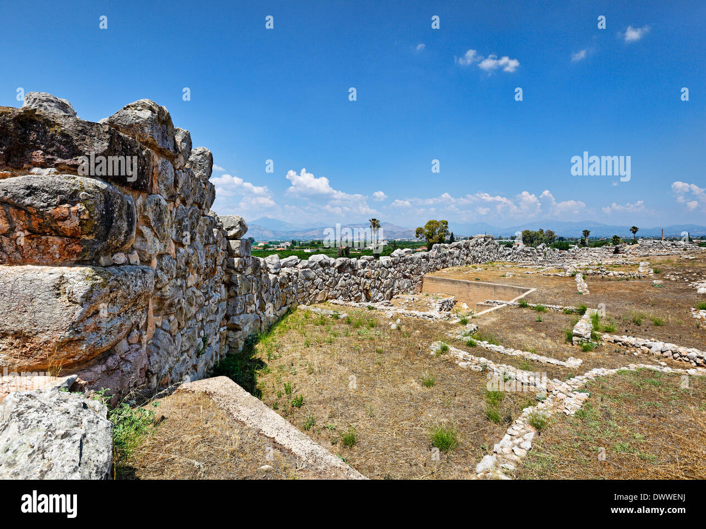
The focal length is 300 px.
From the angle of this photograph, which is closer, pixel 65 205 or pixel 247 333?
pixel 65 205

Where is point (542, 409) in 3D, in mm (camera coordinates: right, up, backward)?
(2814, -2149, -4424)

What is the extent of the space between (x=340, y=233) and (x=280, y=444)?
46.8 ft

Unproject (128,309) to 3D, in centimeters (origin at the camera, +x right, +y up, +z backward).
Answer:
(-189, -38, -252)

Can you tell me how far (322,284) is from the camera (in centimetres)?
1041

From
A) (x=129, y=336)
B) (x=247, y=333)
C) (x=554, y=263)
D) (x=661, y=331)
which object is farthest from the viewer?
(x=554, y=263)

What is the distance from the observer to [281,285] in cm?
835

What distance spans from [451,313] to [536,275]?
35.0ft

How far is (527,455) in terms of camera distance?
3462 millimetres

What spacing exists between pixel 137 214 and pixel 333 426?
341 cm

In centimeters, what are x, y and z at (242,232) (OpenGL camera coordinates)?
(-241, 69, -654)

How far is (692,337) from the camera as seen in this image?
23.8 feet

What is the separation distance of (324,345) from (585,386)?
191 inches

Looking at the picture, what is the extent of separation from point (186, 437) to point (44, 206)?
1.96 m

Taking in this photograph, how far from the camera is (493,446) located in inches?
146

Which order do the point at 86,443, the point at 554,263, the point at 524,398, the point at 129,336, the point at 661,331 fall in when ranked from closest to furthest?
the point at 86,443 → the point at 129,336 → the point at 524,398 → the point at 661,331 → the point at 554,263

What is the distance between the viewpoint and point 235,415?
2.81 m

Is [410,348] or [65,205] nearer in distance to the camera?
[65,205]

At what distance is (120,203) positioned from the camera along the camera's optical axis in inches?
98.5

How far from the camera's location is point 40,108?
223 centimetres

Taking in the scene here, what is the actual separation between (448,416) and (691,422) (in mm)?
3117

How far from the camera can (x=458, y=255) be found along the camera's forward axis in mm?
20383

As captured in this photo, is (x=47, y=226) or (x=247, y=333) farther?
(x=247, y=333)
